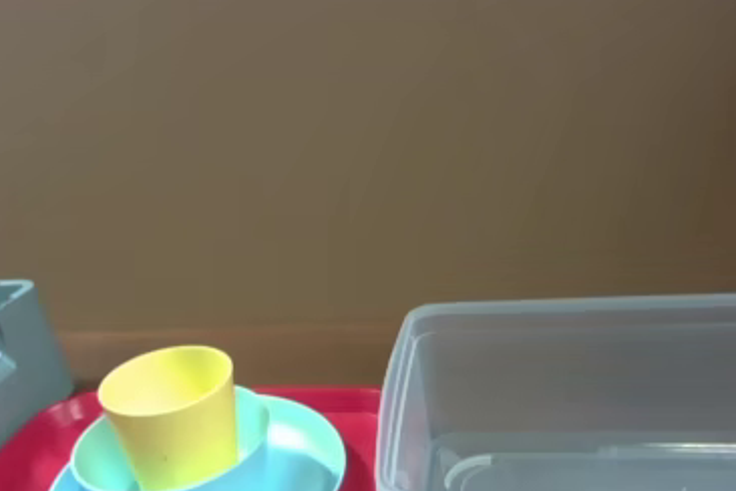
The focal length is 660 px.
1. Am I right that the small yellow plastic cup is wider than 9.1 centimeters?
No.
